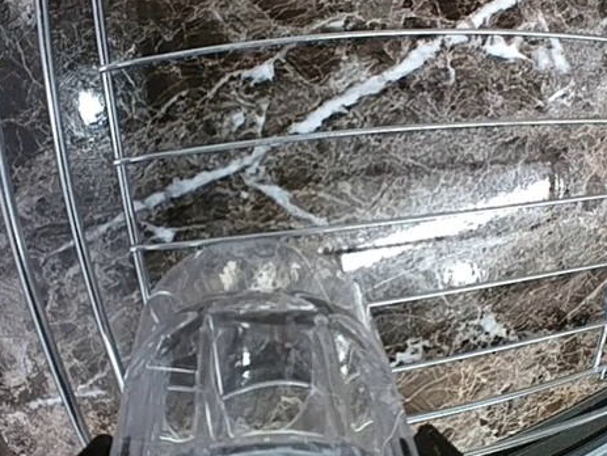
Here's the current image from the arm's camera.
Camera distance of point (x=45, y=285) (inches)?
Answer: Approximately 6.6 in.
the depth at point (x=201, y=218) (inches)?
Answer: Approximately 6.5 in.
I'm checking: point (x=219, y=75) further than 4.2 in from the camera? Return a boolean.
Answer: True
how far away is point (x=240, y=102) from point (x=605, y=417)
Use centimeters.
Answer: Approximately 28.6 cm.
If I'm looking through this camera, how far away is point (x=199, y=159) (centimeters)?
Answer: Approximately 16.0 cm.
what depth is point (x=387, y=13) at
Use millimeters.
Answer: Approximately 151 mm.
